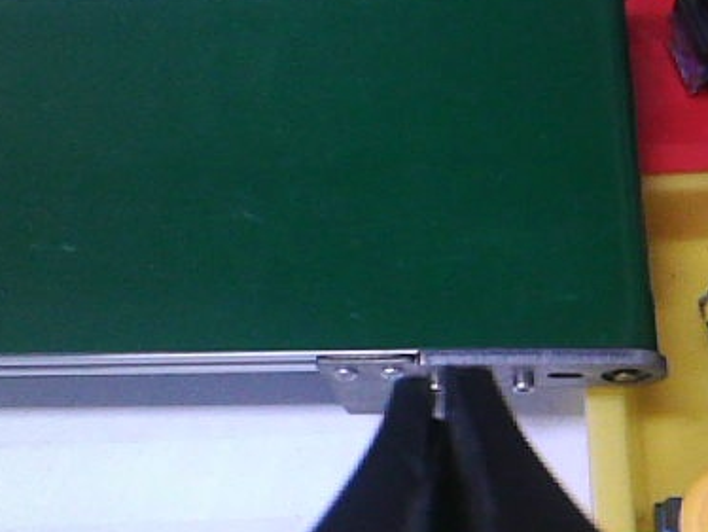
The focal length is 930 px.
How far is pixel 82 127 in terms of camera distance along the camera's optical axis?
354mm

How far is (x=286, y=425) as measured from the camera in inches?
14.83

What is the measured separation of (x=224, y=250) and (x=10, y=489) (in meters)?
0.138

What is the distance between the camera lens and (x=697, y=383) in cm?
35.4

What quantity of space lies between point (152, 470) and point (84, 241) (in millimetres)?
98

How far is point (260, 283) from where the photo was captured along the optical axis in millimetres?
322

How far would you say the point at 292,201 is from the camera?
0.331 meters

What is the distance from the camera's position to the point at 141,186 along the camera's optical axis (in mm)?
342

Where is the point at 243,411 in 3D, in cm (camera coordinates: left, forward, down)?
(4.3, 38.1, 5.7)

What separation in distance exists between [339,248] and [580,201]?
0.085 metres

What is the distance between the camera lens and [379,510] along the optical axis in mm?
84

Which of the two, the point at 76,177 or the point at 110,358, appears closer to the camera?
the point at 110,358

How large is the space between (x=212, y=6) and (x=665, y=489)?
0.824 ft

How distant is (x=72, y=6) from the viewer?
0.374 meters

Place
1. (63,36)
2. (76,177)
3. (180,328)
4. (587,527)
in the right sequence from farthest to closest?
(63,36), (76,177), (180,328), (587,527)

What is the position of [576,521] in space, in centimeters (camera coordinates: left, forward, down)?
(-1.9, 8.0, 2.2)

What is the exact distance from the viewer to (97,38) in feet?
1.206

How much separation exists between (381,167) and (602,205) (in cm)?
7.9

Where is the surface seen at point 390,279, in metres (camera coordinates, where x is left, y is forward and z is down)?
(-0.012, 0.315, 0.004)

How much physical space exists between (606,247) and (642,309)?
0.024m

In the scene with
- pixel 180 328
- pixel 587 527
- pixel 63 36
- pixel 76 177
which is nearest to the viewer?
pixel 587 527

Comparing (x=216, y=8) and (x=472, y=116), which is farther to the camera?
(x=216, y=8)

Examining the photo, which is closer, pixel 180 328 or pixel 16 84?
pixel 180 328
